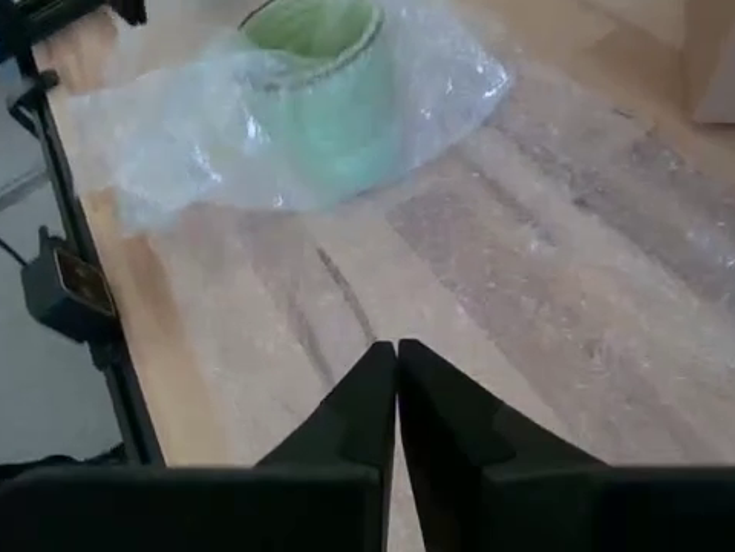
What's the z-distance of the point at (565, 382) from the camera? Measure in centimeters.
Roughly 24.9cm

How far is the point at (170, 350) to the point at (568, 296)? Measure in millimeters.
Roughly 240mm

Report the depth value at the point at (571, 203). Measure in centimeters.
Roughly 29.7cm

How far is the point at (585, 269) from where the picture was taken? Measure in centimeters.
Roughly 27.5cm

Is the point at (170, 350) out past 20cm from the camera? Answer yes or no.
Yes

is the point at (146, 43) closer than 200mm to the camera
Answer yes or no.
No

